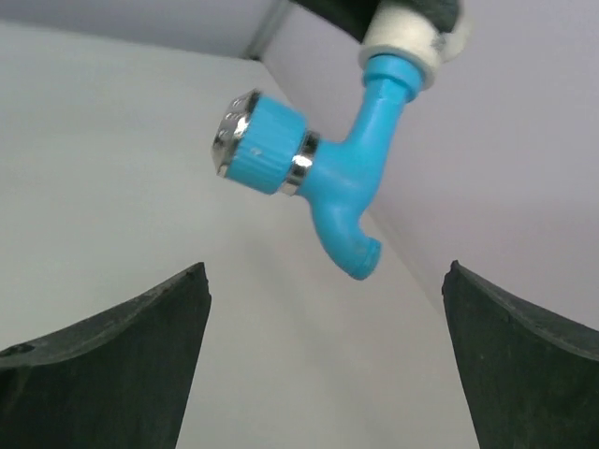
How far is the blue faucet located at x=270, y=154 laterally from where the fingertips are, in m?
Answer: 0.021 metres left
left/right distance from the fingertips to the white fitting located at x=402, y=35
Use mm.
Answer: 32 millimetres right
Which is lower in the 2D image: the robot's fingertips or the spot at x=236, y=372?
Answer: the spot at x=236, y=372
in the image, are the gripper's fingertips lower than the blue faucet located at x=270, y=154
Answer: yes
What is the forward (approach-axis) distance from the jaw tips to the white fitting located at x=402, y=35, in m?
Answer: around 0.088 metres
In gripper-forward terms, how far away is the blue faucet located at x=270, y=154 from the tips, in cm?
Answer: around 3.4 centimetres
